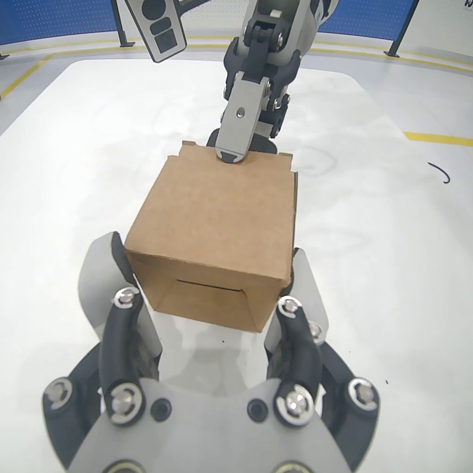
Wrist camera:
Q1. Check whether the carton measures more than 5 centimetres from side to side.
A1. yes

